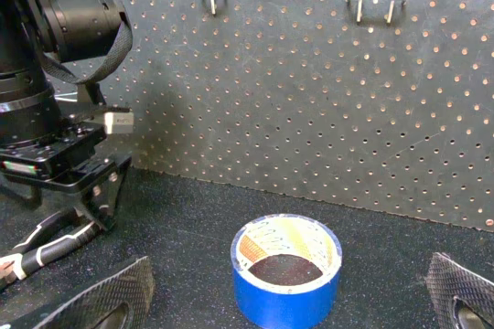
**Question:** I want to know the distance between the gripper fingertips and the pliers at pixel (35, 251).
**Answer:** I'd put it at 0.306 metres.

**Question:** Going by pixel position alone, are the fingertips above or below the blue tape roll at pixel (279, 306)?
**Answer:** In the frame, the fingertips are above the blue tape roll at pixel (279, 306).

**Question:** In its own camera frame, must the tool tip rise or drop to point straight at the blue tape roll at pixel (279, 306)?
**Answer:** Direction: down.

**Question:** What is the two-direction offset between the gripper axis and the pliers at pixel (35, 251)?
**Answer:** Go 0.244 metres left and 0.129 metres down.

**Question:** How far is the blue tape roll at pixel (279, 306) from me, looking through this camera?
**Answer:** 0.221 metres, roughly.

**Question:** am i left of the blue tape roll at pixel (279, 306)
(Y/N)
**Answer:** N.

